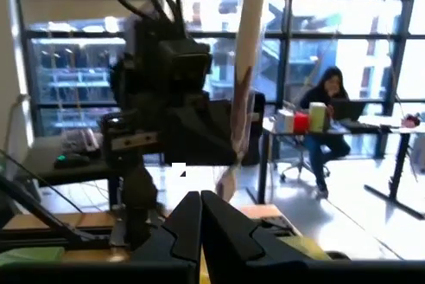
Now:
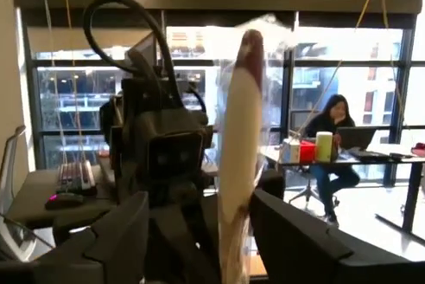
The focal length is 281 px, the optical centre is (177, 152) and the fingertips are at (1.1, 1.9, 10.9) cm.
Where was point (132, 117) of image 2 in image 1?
[145, 51]
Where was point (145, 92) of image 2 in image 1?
[153, 31]
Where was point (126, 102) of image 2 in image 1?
[138, 41]
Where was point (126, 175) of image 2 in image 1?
[138, 105]
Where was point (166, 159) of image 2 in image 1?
[179, 77]
